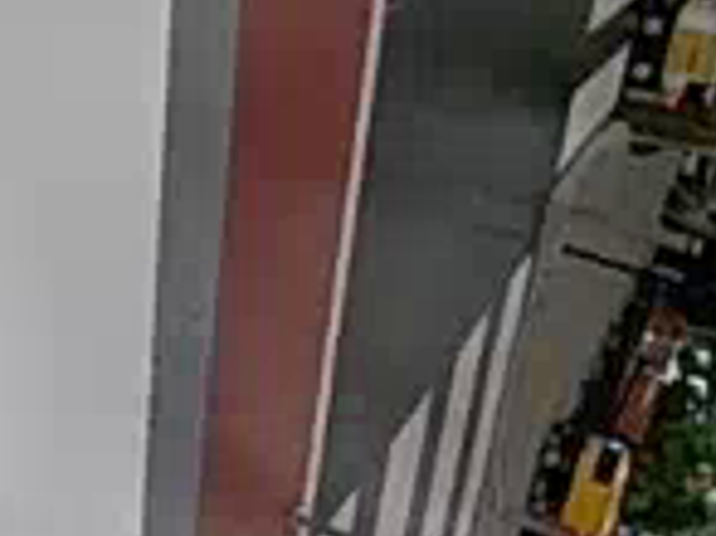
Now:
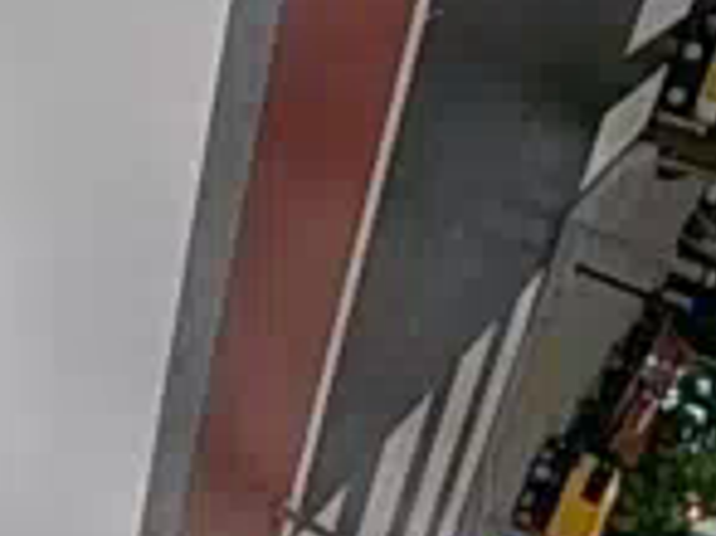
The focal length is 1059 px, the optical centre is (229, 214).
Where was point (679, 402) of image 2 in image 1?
[680, 374]
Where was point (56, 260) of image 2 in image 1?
[25, 226]
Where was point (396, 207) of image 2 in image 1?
[377, 204]
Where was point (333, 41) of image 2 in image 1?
[296, 44]
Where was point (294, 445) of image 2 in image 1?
[301, 452]
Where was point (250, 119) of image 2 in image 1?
[222, 130]
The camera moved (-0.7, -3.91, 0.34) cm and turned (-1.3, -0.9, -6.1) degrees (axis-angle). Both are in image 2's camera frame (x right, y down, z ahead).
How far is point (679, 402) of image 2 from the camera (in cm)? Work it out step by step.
In image 1: (680, 374)
Lens distortion: small
Without the rotation = (680, 374) rotated by (1.3, 0.9, 6.1) degrees = (680, 399)
Parallax in y = 399 - 402 = -3 px, too small to triangulate
Depth by eye ≈ 991.8 cm
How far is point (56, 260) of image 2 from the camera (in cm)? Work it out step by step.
In image 1: (25, 226)
Lens distortion: small
Without the rotation = (25, 226) rotated by (1.3, 0.9, 6.1) degrees = (43, 181)
Parallax in y = 181 - 260 = -79 px
Pixels from centre = 181 - 214 = -33 px
Depth = (focal length × move down - pixels from centre × move ahead) / parallax = (1059 × (-3.91) - (-33) × 0.34) / (-79) = (-4140.69 - (-11.22)) / (-79) = -4129.47 / (-79) = 52.3 cm
